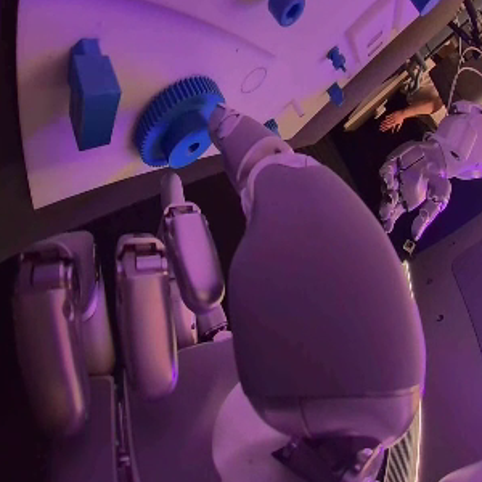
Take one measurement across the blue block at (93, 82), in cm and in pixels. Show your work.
True span ≈ 3.3 cm
Edges: (91, 38), (97, 146)
Span in pixels = √((97 − 91)² + (146 − 38)²) = 108 px
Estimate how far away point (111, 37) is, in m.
0.065
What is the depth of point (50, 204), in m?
0.123
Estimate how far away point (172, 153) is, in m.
0.124
